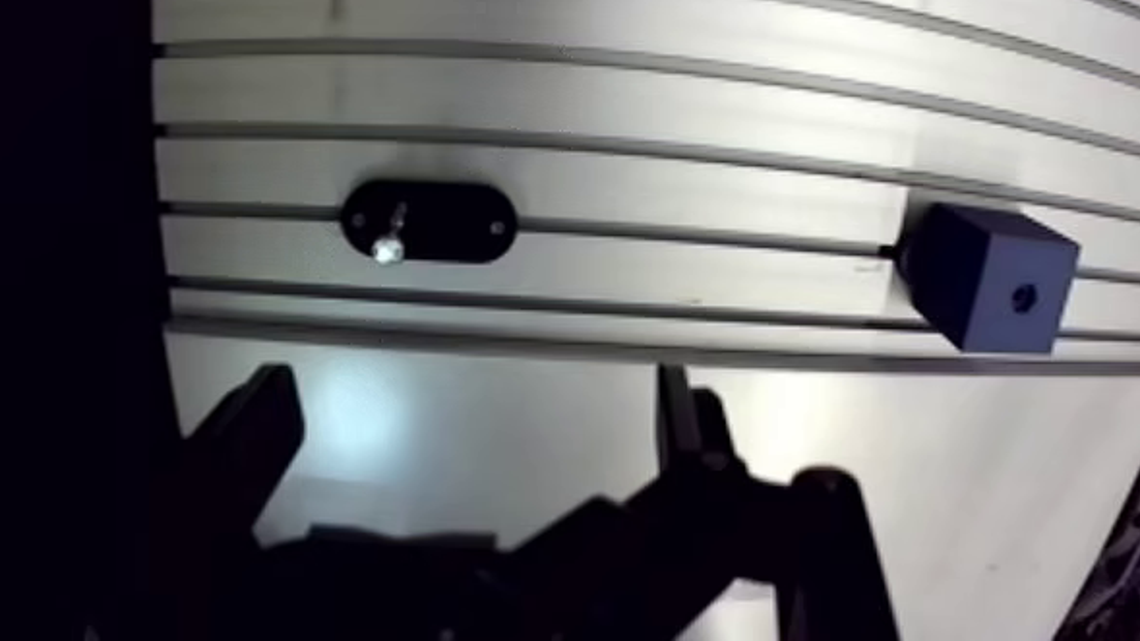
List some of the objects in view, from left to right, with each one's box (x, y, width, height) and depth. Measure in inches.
1. black oval plate: [341, 180, 178, 83], 16.4 in
2. dark blue block: [900, 203, 178, 149], 15.4 in

